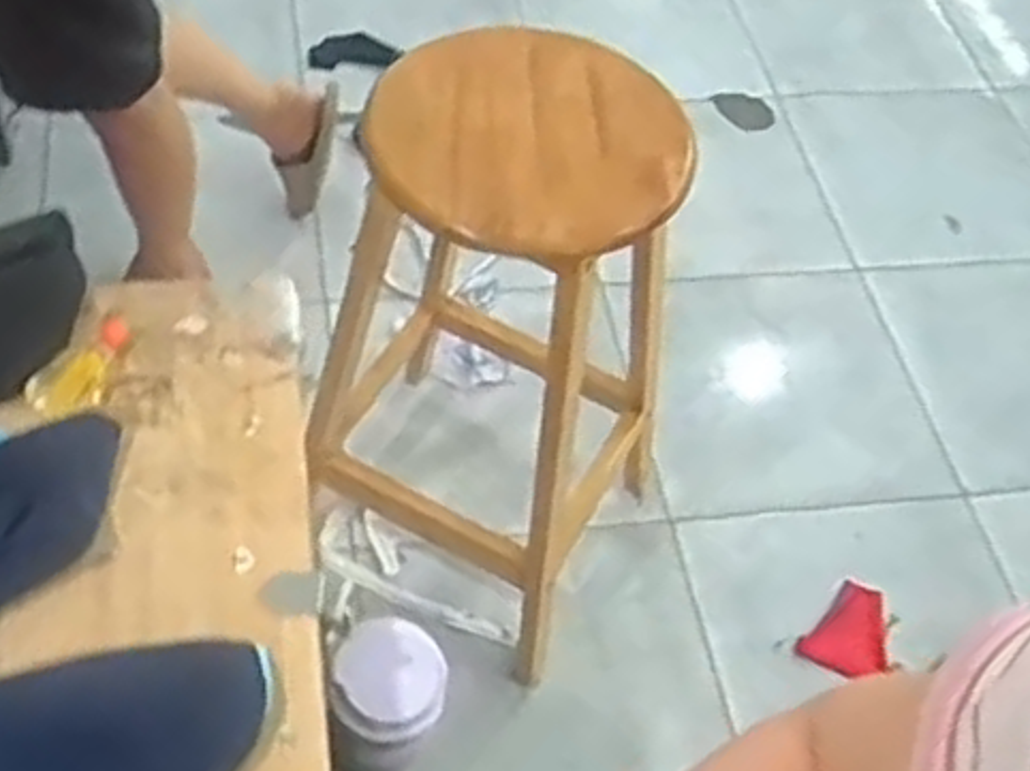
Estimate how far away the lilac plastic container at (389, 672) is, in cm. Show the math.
Edge pixels: (389, 616), (389, 744)
Actual size ≈ 7.1 cm
Apparent size = 744 - 616 = 128 px
Focal length ≈ 1260 px
Distance = focal length × actual size / apparent size = 1260 × 7.1 / 128 = 69.9 cm
